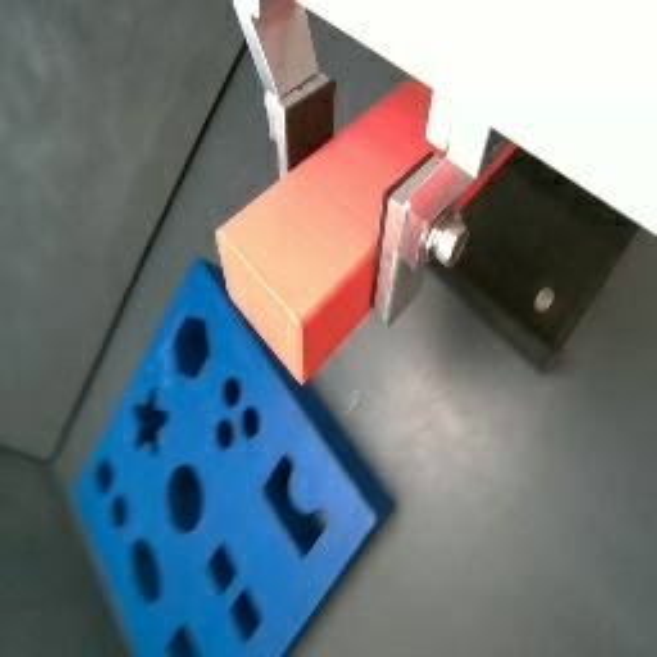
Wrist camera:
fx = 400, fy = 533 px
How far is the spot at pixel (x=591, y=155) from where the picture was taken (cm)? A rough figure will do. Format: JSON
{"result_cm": 6}
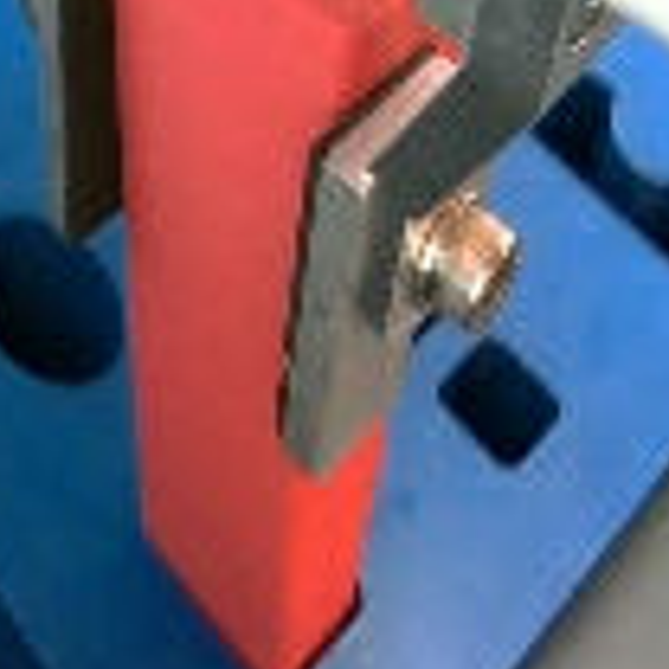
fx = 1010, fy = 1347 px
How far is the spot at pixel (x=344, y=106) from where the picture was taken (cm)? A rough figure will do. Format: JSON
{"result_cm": 12}
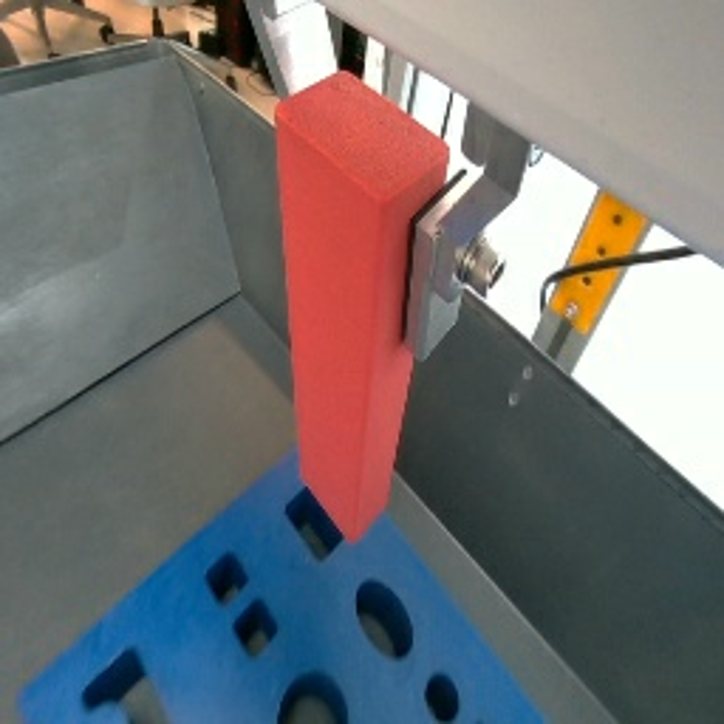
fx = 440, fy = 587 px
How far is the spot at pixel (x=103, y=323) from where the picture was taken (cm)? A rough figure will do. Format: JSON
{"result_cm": 42}
